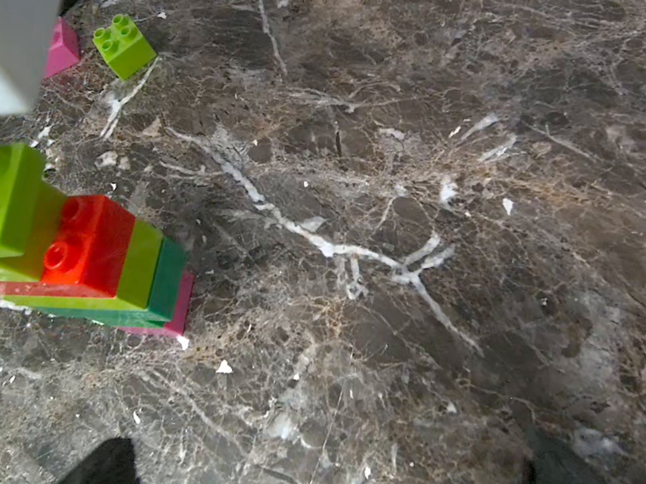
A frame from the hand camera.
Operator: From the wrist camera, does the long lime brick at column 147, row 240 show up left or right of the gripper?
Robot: Left.
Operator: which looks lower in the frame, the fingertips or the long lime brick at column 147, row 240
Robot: The fingertips.
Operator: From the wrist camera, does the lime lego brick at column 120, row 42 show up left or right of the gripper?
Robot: Left.
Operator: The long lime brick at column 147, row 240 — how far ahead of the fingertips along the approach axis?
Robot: 10 cm.
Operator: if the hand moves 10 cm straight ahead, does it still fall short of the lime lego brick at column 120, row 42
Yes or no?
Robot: Yes.
